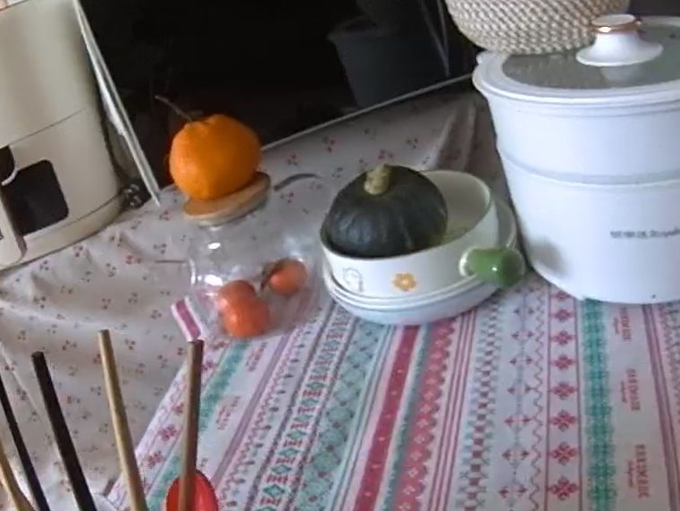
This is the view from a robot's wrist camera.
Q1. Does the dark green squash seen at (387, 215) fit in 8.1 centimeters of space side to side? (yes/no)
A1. no

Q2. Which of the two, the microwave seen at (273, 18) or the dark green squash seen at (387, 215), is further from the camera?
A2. the microwave

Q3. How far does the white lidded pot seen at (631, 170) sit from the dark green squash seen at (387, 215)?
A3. 20.1 centimeters

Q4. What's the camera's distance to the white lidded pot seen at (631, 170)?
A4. 41.1 centimeters

